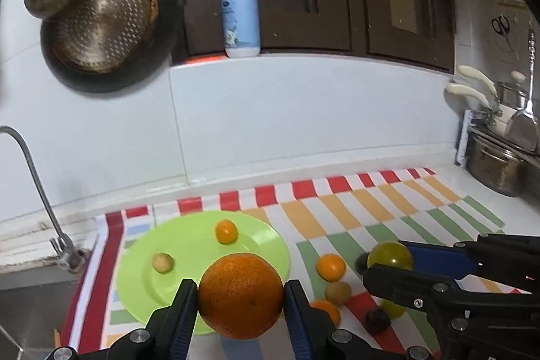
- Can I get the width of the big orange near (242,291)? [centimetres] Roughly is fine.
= 4
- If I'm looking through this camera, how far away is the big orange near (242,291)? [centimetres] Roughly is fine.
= 11
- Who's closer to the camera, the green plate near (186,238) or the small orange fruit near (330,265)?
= small orange fruit
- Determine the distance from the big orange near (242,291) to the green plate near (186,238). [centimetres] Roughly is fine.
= 29
